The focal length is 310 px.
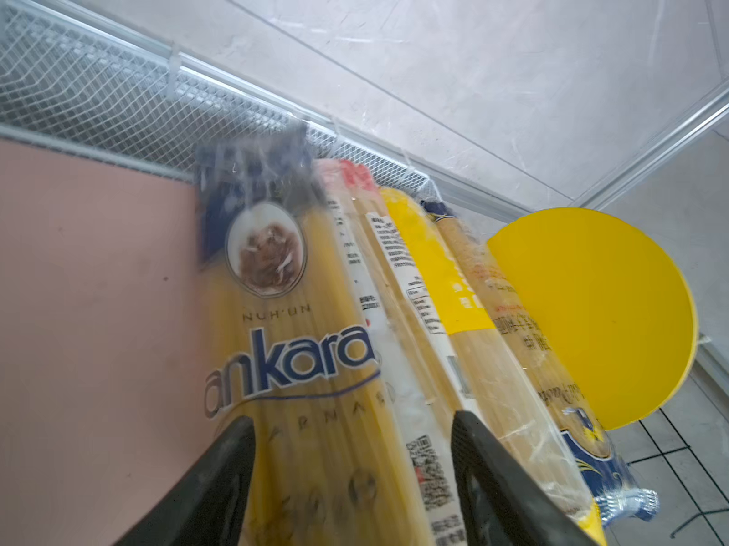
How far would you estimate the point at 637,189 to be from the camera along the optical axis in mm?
566

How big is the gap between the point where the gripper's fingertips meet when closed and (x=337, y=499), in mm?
24

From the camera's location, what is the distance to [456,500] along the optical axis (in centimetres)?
12.3

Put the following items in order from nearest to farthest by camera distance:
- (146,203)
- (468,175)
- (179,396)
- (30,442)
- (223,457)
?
(223,457)
(30,442)
(179,396)
(146,203)
(468,175)

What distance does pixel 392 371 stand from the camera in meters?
0.143

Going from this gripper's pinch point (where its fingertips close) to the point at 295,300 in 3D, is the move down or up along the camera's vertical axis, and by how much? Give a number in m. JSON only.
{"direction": "up", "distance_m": 0.035}

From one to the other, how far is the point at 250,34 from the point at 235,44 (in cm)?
1.5

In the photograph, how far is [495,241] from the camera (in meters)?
0.353

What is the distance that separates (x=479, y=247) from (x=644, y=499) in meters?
0.197

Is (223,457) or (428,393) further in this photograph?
(428,393)

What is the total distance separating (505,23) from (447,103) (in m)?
0.085

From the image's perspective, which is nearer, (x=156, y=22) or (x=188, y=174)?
(x=188, y=174)

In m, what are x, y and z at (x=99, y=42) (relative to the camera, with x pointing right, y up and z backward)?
(-0.183, 0.148, -0.198)

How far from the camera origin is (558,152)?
0.483m

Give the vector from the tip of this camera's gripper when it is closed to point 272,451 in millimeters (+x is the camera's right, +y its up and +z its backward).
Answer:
(-28, -11, -12)

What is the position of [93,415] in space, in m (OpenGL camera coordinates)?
(-0.100, -0.049, -0.112)

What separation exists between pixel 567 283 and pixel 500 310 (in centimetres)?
9.1

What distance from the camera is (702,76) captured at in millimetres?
443

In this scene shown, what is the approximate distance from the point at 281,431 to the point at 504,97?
0.415 m

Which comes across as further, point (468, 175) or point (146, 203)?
point (468, 175)

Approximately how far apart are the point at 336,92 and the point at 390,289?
23.0 cm

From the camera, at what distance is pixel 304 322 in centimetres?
13.5

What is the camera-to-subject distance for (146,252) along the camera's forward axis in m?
0.153

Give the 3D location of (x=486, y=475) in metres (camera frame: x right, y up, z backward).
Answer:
(0.029, -0.045, -0.076)

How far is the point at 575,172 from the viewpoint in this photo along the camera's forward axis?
0.541m

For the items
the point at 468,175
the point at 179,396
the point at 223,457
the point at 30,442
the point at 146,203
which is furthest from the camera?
the point at 468,175

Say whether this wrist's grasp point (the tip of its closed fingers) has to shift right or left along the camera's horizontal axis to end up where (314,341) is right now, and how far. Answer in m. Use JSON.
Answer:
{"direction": "left", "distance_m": 0.018}
